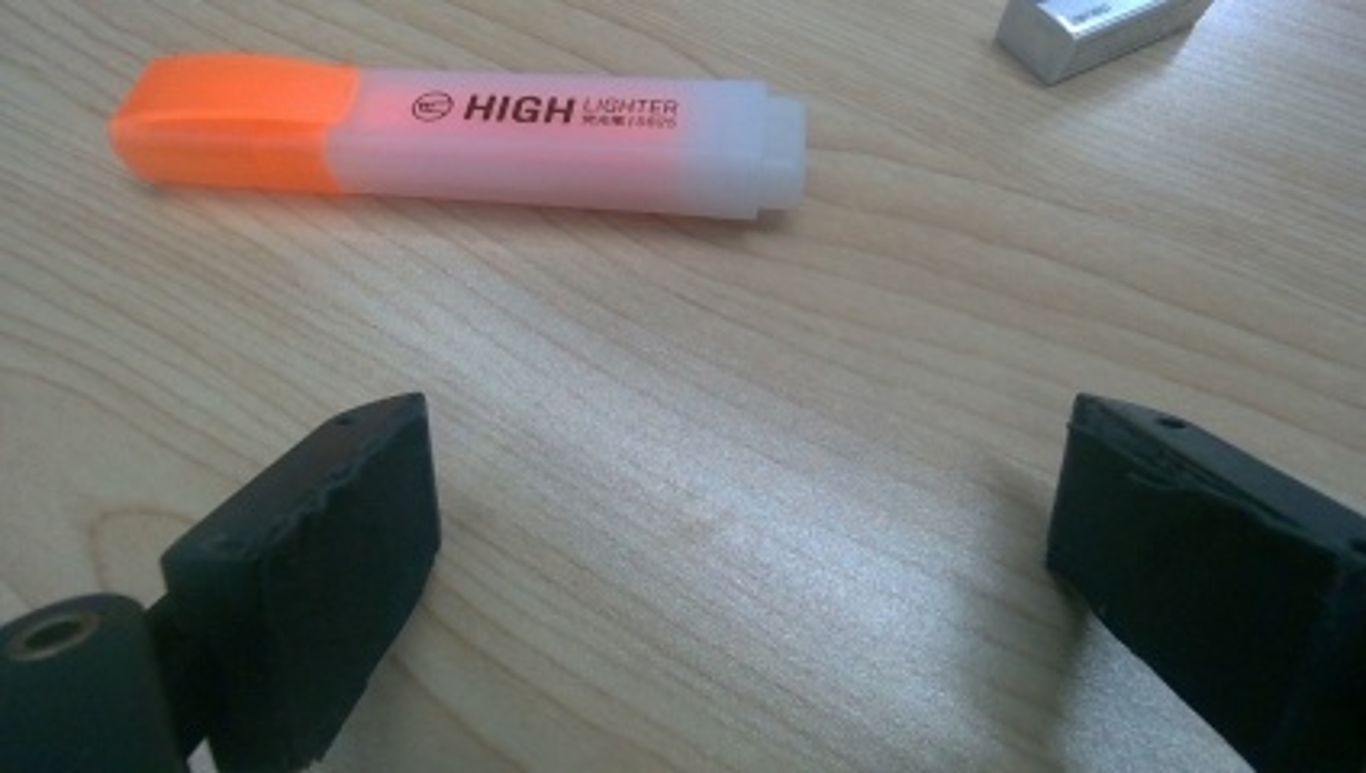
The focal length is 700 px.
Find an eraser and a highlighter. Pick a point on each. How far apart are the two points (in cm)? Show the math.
Eraser: pixel (1064, 37), depth ≈ 13.5 cm
Highlighter: pixel (259, 120), depth ≈ 11.9 cm
Offset across the image ≈ 14.8 cm
Depth offset = 13.5 - 11.9 = 1.6 cm
Straight-line distance = √(offset across the image² + depth offset²) = √(14.8² + 1.6²) = 14.9 cm
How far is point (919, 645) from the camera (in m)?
0.09
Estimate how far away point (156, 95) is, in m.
0.12
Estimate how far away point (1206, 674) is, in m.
0.07
